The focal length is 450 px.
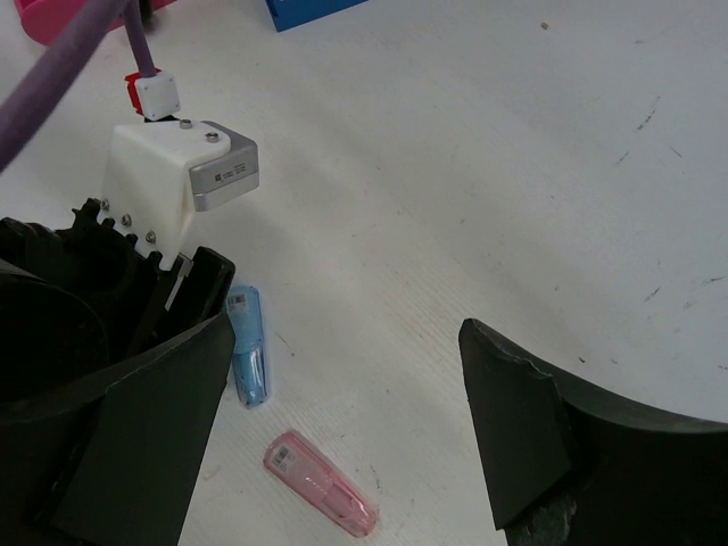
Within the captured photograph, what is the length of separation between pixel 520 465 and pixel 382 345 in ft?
0.733

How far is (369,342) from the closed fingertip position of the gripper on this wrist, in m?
0.172

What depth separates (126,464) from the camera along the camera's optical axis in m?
0.085

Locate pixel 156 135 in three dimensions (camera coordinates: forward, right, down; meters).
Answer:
(0.200, -0.094, -0.065)

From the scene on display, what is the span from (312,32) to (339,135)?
0.335 ft

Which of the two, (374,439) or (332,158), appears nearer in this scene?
(374,439)

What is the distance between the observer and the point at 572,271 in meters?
0.316

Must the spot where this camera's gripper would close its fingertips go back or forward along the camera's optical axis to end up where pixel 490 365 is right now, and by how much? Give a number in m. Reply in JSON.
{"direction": "back", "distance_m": 0.033}

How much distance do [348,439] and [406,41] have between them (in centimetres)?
31.7

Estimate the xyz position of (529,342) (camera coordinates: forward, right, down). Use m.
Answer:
(0.309, 0.115, 0.044)

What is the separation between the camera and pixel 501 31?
362mm

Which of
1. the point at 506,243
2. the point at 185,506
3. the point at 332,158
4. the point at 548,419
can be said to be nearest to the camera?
the point at 548,419

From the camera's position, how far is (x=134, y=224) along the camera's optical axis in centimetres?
21.6

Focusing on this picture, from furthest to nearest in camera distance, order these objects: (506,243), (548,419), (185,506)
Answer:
(506,243), (185,506), (548,419)

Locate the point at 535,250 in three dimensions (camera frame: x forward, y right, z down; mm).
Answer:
(322, 124, -21)

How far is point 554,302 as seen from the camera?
12.32 inches

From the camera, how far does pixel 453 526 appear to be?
0.289 metres

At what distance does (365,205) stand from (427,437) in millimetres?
173

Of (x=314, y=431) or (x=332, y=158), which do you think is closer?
(x=314, y=431)

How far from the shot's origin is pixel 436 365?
311 millimetres

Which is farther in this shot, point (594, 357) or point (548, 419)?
point (594, 357)

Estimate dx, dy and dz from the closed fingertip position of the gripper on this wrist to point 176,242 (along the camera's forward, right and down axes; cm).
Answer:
(5.8, -8.1, -3.4)

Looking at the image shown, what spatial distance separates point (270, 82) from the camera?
37.1 centimetres

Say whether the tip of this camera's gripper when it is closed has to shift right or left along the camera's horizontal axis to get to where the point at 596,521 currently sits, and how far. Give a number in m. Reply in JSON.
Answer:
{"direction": "right", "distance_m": 0.042}

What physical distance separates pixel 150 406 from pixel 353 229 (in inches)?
10.02

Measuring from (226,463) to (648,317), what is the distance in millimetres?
310

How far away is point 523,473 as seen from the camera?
0.093 meters
